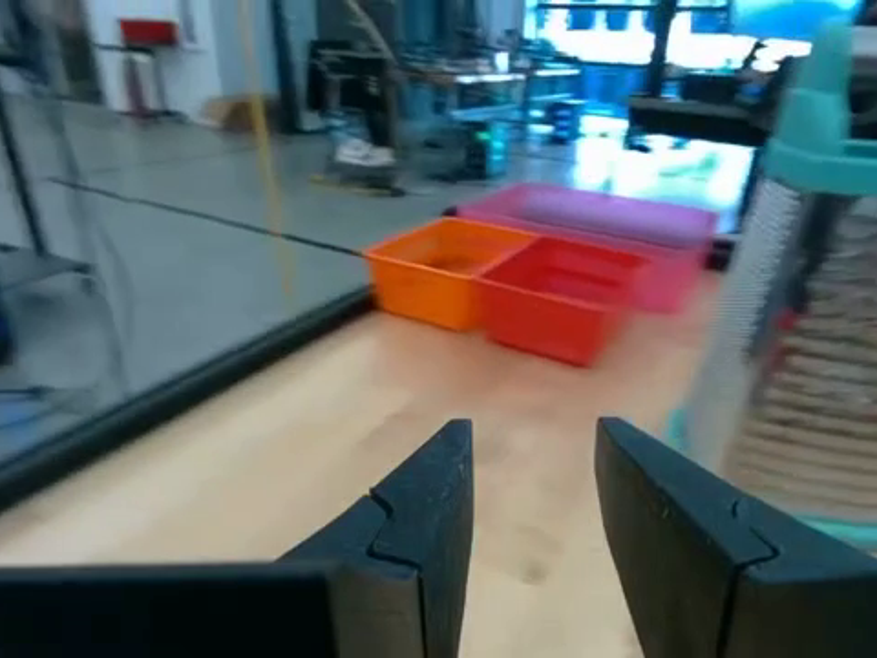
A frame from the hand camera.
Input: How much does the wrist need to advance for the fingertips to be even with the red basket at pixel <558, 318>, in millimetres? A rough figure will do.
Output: 330
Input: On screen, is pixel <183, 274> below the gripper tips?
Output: no
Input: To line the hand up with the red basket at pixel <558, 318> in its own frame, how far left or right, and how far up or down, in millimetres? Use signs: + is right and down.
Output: [+51, +86]
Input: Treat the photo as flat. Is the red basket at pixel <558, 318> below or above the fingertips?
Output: above
